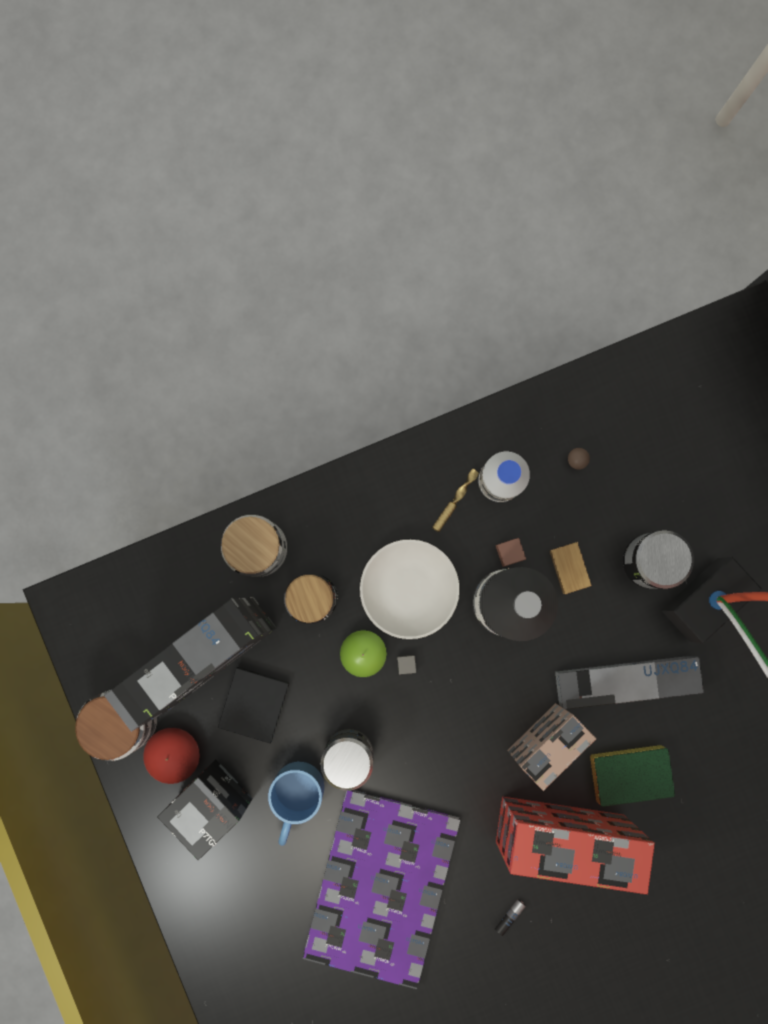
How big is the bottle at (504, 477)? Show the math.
Actual span ≈ 5.8 cm
Edge pixels: (488, 461), (519, 492)
Span in the image = √((519 − 488)² + (492 − 461)²) = 44 px
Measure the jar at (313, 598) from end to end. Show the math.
Actual span ≈ 6.6 cm
Edge pixels: (284, 598), (337, 598)
Span in the image = 337 − 284 = 53 px
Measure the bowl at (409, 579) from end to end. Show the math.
Actual span ≈ 13.1 cm
Edge pixels: (409, 540), (409, 638)
Span in the image = 638 − 540 = 98 px
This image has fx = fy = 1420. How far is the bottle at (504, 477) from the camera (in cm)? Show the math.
Distance from the camera = focal length × actual span ÷ span in the image = 1420 × 5.8 ÷ 44 = 187.2 cm
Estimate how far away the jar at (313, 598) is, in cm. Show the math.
Distance from the camera = focal length × actual span ÷ span in the image = 1420 × 6.6 ÷ 53 = 176.8 cm
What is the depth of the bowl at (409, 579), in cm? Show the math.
Distance from the camera = focal length × actual span ÷ span in the image = 1420 × 13.1 ÷ 98 = 189.8 cm
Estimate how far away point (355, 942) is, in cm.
187.9
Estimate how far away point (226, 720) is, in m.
1.891
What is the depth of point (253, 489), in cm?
265.5
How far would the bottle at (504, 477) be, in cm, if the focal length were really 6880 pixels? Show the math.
Distance from the camera = focal length × actual span ÷ span in the image = 6880 × 5.8 ÷ 44 = 906.9 cm
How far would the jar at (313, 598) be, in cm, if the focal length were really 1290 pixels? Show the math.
Distance from the camera = focal length × actual span ÷ span in the image = 1290 × 6.6 ÷ 53 = 160.6 cm
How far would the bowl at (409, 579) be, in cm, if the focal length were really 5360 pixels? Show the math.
Distance from the camera = focal length × actual span ÷ span in the image = 5360 × 13.1 ÷ 98 = 716.5 cm
